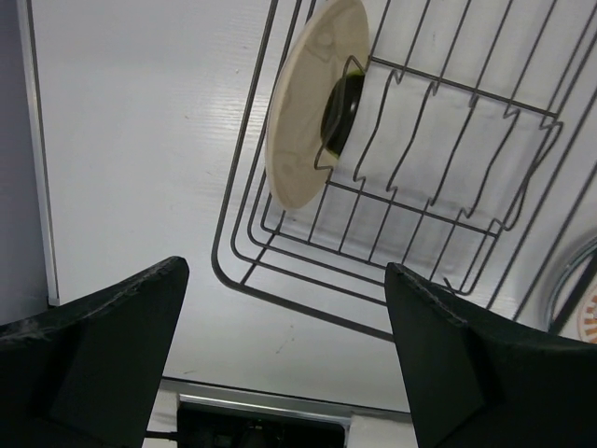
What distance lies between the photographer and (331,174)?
33.9 centimetres

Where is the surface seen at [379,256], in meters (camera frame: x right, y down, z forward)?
(0.080, 0.028, 0.364)

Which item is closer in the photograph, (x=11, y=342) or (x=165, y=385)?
(x=11, y=342)

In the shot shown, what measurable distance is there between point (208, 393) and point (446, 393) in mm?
404

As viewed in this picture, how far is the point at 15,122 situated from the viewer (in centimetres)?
37.0

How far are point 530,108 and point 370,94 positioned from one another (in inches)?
5.41

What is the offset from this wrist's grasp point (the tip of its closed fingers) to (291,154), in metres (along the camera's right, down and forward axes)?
(0.001, -0.064, 0.091)

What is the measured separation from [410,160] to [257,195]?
0.15 m

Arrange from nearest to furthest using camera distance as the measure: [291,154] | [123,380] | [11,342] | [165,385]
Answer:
[11,342], [123,380], [291,154], [165,385]

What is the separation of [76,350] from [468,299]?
36.8 cm

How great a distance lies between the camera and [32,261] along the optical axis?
0.41m

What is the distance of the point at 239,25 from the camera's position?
1.053 ft

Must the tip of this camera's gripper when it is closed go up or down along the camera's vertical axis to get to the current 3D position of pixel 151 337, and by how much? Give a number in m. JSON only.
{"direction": "down", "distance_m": 0.018}

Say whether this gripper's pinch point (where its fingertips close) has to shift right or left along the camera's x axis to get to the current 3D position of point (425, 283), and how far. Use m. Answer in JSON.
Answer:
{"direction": "right", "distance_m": 0.046}

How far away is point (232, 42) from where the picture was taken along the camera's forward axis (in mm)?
325

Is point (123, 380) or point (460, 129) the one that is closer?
point (123, 380)

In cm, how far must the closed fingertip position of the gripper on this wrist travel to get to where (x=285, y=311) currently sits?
25.4

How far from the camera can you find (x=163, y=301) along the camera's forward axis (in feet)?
0.42

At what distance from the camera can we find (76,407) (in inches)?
3.08

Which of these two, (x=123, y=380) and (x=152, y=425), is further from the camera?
(x=152, y=425)

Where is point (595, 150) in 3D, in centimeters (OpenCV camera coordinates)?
(26.2, -6.8, 31.9)

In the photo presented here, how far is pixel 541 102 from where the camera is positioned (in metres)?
0.31

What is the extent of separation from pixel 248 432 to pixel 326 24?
1.350 ft

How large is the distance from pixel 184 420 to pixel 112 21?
1.422 ft

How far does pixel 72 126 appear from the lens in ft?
1.19

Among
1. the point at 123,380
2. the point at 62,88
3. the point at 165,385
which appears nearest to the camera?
the point at 123,380

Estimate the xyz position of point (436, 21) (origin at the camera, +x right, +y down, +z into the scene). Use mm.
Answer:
(115, -173, 303)
